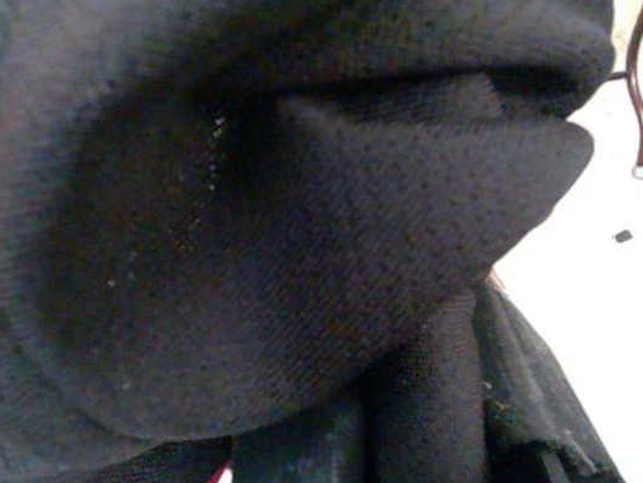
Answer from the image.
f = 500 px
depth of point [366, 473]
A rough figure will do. About 2 inches
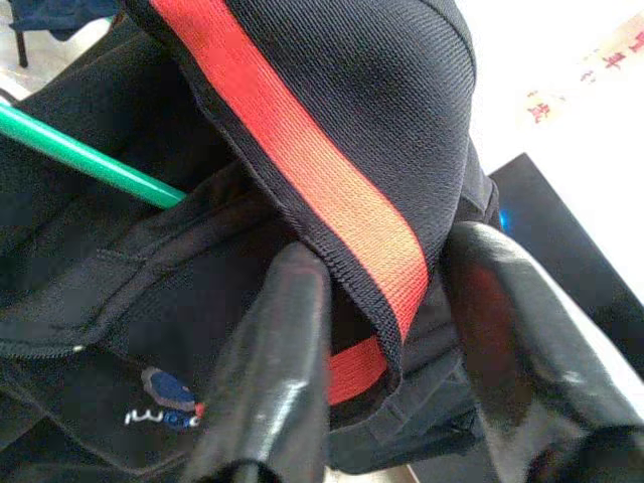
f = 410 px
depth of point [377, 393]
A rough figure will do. About 4 inches
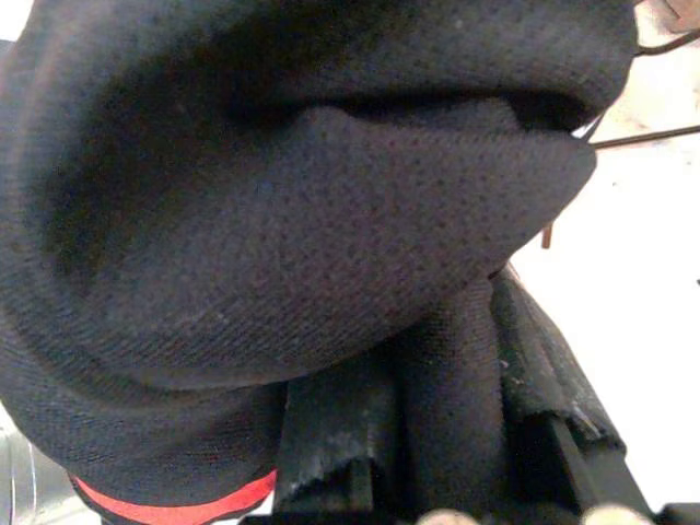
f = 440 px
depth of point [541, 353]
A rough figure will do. About 2 inches
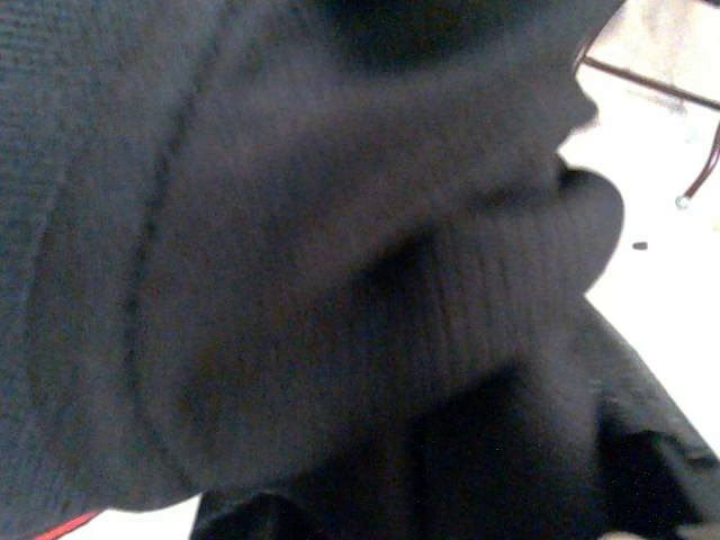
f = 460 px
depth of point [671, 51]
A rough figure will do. About 38 inches
